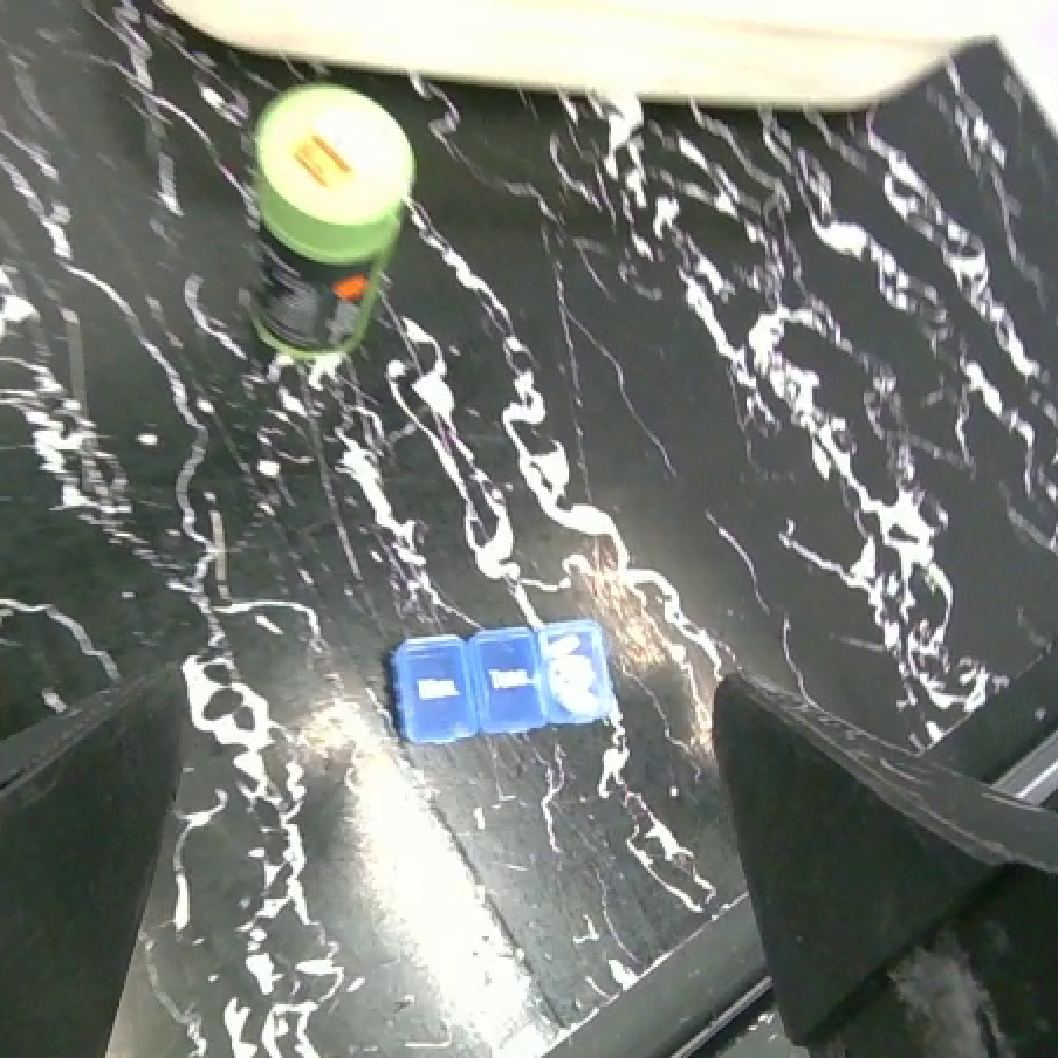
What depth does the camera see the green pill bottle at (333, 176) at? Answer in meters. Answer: Maybe 0.289 m.
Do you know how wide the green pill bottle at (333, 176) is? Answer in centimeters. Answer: 4.6 cm wide.
